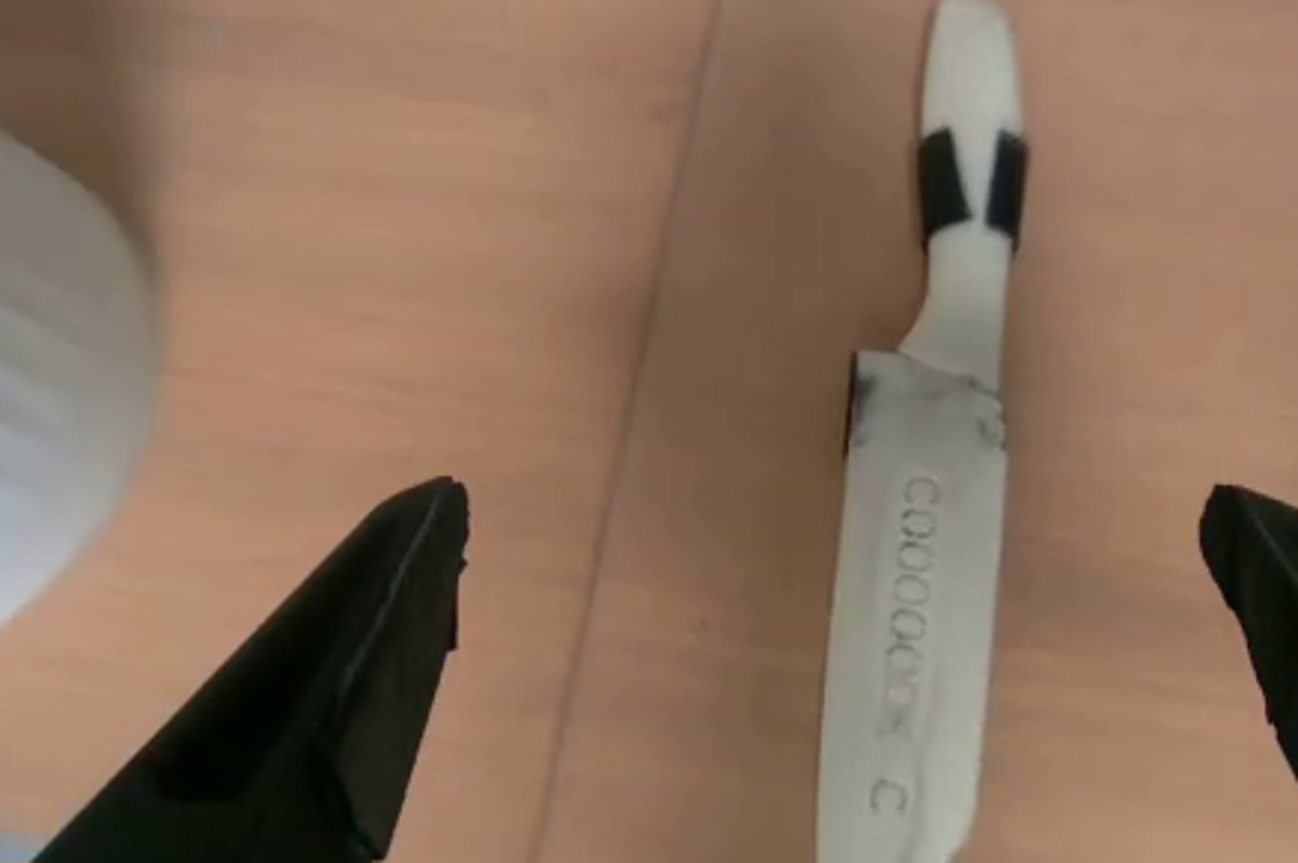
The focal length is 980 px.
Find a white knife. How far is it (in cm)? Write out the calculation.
Location: (909, 671)
Endpoints: (847, 479), (1004, 493)
Size in the image = √((1004 − 847)² + (493 − 479)²) = 158 px
Real size ≈ 4.4 cm
Distance = focal length × real size / size in the image = 980 × 4.4 / 158 = 27.3 cm
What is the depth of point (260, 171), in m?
0.321
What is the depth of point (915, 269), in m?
0.306
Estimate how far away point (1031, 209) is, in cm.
31.0
